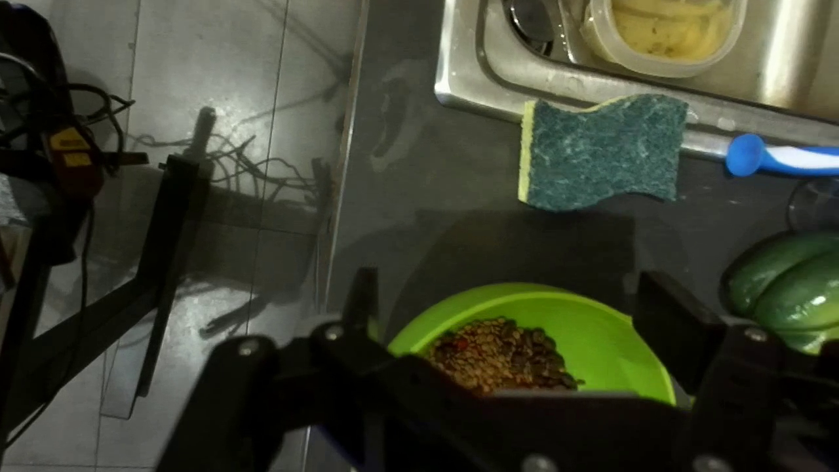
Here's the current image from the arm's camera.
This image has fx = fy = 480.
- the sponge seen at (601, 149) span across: 0.060 m.
